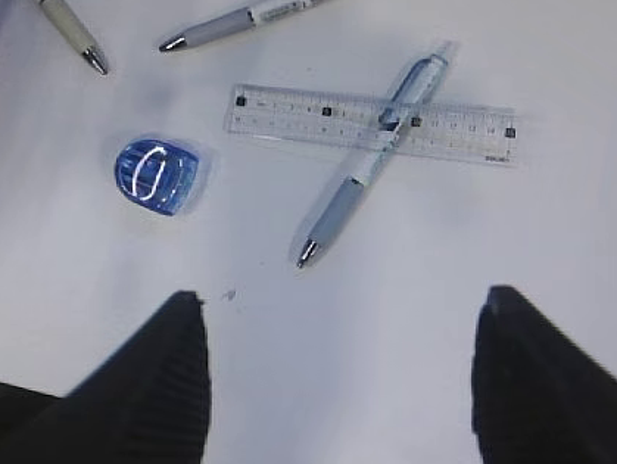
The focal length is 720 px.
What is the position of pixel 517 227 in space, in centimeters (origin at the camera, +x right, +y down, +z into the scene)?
(11.3, -0.2, 38.6)

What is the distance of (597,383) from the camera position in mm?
88

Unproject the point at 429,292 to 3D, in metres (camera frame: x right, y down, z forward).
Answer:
(0.065, 0.032, 0.389)

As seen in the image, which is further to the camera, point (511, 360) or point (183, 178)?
point (183, 178)

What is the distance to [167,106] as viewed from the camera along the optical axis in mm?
407

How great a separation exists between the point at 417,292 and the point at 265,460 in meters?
0.12

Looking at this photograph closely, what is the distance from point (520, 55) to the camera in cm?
39.0

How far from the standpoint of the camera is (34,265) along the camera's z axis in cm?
41.1

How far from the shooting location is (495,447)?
0.11 metres

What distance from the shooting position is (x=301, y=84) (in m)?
0.40

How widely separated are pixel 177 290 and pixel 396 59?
17.6cm

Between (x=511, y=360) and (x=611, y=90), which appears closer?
(x=511, y=360)

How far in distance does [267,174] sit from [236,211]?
26mm

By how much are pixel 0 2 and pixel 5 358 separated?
201 mm

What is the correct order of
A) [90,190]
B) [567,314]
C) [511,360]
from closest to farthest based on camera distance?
[511,360] < [567,314] < [90,190]

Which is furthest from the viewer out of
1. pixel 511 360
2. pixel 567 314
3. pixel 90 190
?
pixel 90 190

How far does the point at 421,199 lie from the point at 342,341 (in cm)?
8.7

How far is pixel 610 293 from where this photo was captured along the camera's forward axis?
0.38m

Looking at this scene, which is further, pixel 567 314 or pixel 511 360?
pixel 567 314

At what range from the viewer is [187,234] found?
0.40m

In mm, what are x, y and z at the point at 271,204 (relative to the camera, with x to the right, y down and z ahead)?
(-20, -15, 399)

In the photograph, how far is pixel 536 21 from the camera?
390 mm

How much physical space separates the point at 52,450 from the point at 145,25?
36.8 centimetres
